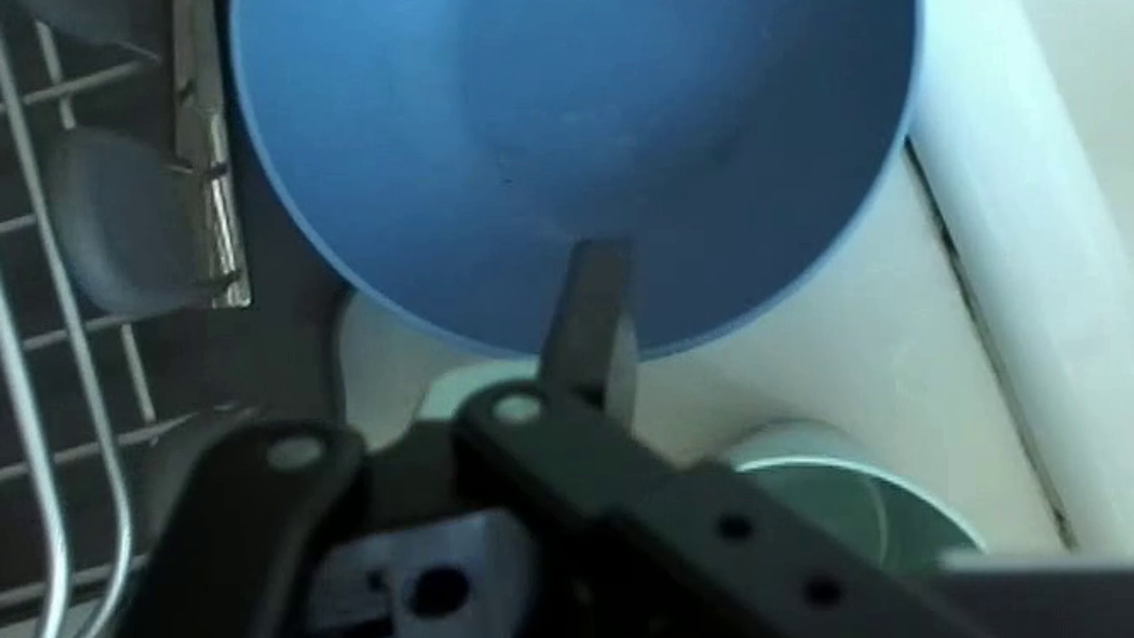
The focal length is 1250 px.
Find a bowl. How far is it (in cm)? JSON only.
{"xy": [576, 14], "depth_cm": 36.9}
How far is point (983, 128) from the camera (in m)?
0.350
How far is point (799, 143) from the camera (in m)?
0.340
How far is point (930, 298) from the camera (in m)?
0.361
